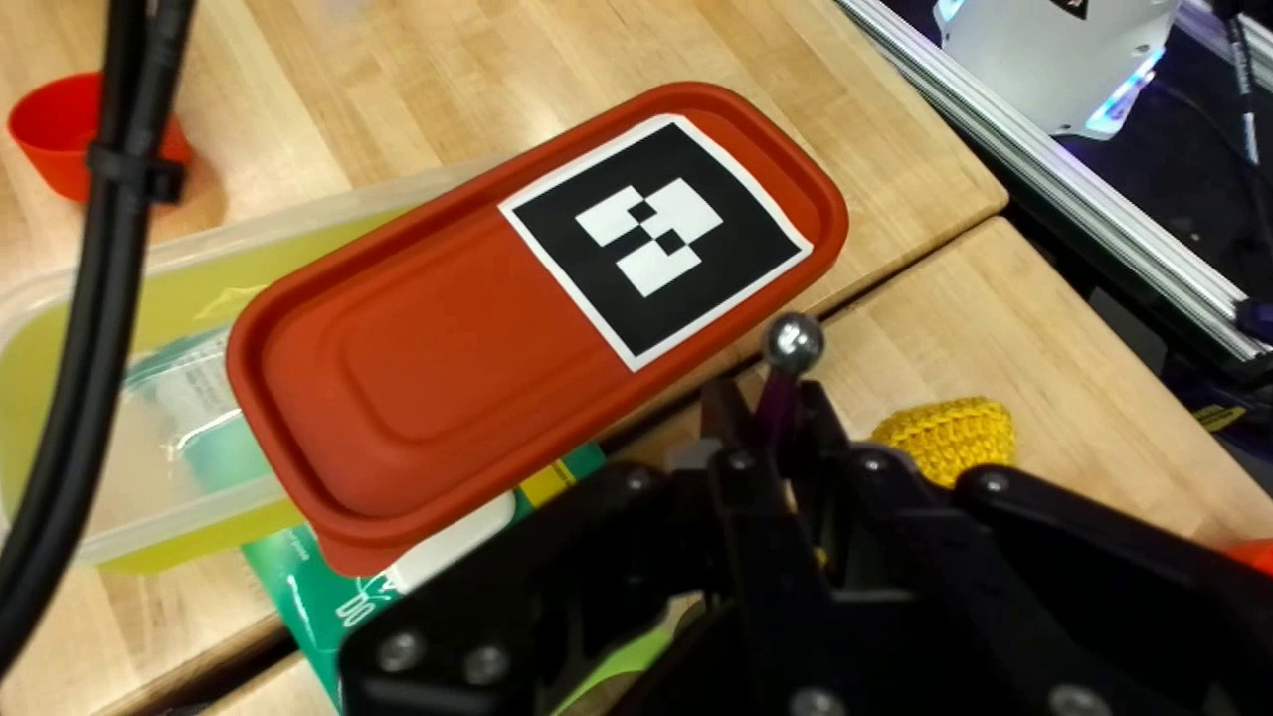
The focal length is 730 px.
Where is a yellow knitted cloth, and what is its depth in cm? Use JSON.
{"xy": [957, 436], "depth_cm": 33.1}
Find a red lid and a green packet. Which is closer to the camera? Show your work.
Red lid: pixel (453, 349), depth ≈ 26.7 cm
Green packet: pixel (324, 600), depth ≈ 30.3 cm
Compare the depths: 26.7 < 30.3
Closer to the camera: red lid
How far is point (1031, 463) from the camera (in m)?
0.401
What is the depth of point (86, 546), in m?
0.234
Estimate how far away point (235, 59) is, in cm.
46.0
